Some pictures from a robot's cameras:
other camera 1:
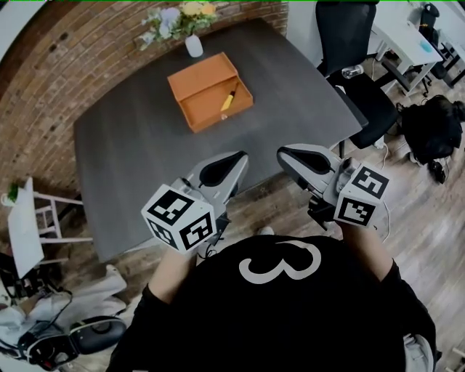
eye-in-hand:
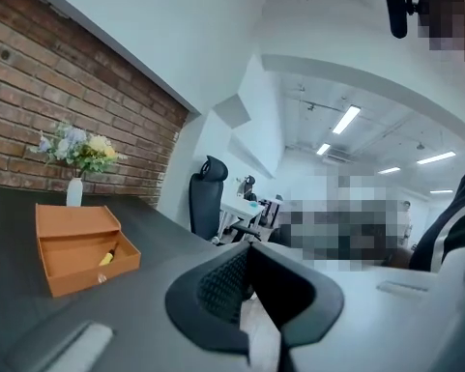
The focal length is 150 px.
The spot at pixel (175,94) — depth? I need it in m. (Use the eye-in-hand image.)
~0.74 meters
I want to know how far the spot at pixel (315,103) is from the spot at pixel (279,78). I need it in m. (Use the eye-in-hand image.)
~0.96 meters
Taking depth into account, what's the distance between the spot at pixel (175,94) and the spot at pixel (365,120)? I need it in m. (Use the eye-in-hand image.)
~3.65 meters
